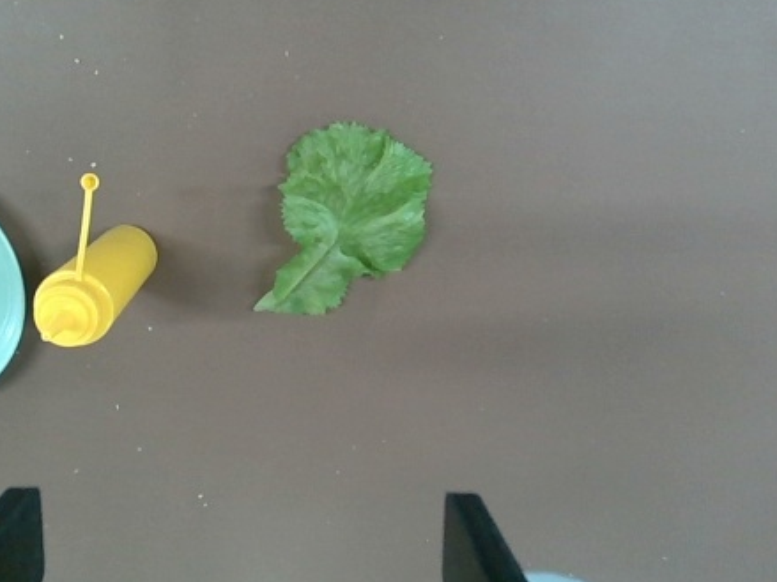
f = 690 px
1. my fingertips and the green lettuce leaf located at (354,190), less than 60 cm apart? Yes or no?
yes
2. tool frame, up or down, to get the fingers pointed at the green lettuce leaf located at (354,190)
up
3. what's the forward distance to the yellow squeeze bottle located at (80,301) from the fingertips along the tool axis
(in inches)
around 9.2 in
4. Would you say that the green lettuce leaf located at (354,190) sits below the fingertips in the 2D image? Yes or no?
no
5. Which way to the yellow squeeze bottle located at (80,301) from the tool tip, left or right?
left
